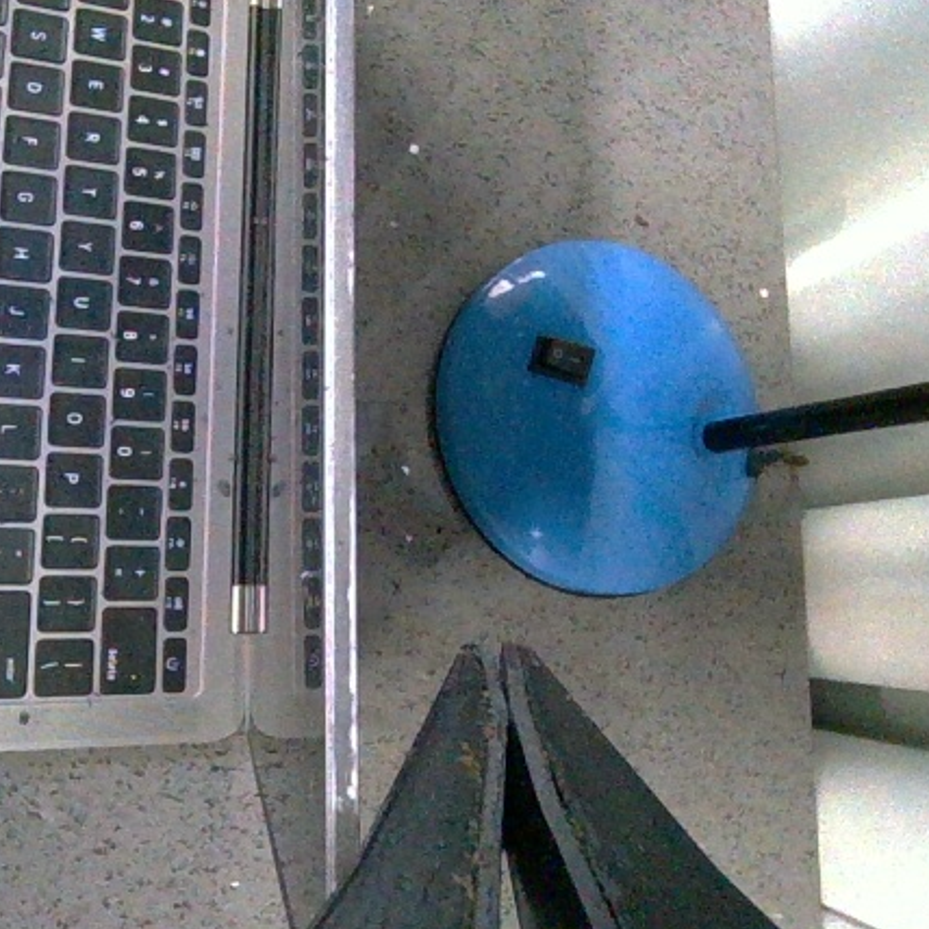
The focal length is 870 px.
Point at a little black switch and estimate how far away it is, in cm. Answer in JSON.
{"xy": [571, 354], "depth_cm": 30.3}
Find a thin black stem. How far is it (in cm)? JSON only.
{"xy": [904, 409], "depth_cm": 24.5}
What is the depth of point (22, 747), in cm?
25.3
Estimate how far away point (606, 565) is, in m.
0.323
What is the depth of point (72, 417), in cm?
27.1
